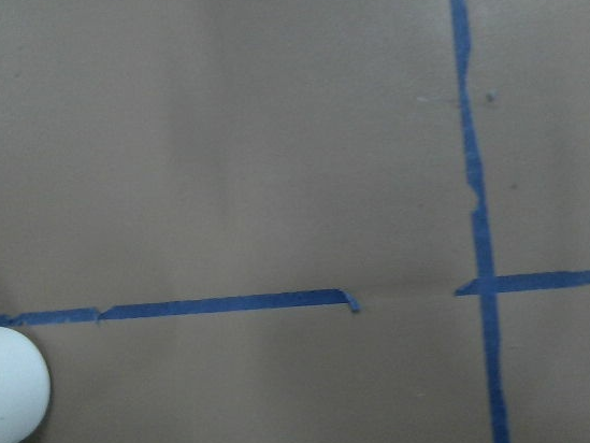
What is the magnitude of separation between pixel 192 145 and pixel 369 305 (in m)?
0.16

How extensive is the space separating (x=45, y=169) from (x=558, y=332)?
36.9 centimetres

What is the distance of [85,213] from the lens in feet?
1.21

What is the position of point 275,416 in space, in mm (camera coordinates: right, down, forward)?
(-13, 130, 334)

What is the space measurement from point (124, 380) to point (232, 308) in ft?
0.33

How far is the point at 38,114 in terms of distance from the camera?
0.38 metres

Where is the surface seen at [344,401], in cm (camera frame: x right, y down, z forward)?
(3.2, 11.7, 32.3)

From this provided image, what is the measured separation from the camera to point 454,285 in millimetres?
307

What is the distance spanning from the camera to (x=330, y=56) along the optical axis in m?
0.33

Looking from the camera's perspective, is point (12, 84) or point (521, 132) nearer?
point (521, 132)

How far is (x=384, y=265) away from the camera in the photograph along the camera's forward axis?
0.32 meters

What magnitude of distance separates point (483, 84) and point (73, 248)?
12.06 inches

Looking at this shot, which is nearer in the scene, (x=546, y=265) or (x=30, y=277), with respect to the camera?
(x=546, y=265)

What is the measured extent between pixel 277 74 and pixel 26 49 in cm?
20.4

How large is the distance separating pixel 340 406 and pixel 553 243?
167 millimetres

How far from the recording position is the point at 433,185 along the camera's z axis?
1.017ft

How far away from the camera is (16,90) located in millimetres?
383

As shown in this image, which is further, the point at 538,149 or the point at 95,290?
the point at 95,290

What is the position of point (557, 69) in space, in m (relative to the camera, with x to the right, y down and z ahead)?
(0.156, -0.091, 0.293)

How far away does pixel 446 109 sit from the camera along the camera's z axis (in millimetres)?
308

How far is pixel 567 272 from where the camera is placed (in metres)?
0.29
